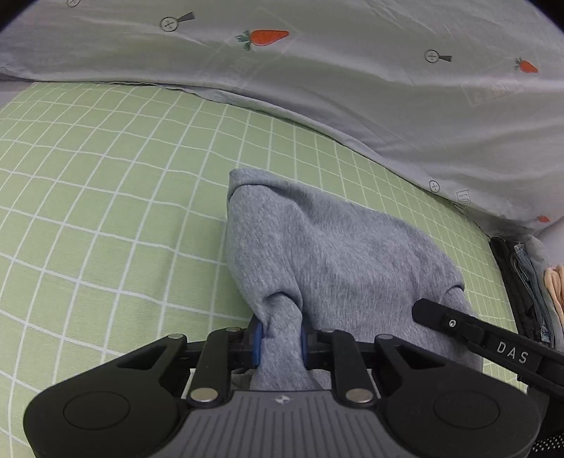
Query: What depth does the camera see point (394, 369) at (mm)? Answer in a sentence.
Result: Along the camera's viewing axis, point (394, 369) is 71 millimeters out.
Query: which of point (167, 421) and point (251, 251) does the camera see from farther away
Answer in a sentence.
Result: Of the two, point (167, 421) and point (251, 251), the farther is point (251, 251).
Query: Say how far point (465, 103) is from point (323, 155). I need it in mm. Answer in a sentence.
Result: The real-world distance between point (465, 103) and point (323, 155) is approximately 306 millimeters.
Query: Checking: how far is point (318, 116) from point (167, 421) (mm)? Answer in a sentence.
Result: The 3D distance between point (318, 116) and point (167, 421) comes to 457 millimeters.
Query: What's the distance to point (465, 103) from the camera position (mm)? Answer in a sentence.
Result: The camera is separated from point (465, 103) by 335 millimeters.
Query: What is the true 3D distance from point (394, 369) to point (378, 149) (mm)? Tell me briefly.
Result: Straight-line distance, point (394, 369) to point (378, 149): 478 millimeters.
Query: How far is point (323, 155) from me, looking through this camera (mm)? Answer in a sentence.
Result: Point (323, 155) is at a depth of 382 millimeters.
Query: How much distance separates the camera from point (318, 116) (mm)? Answer in a sentence.
Result: From where the picture was taken, point (318, 116) is about 400 millimeters away.
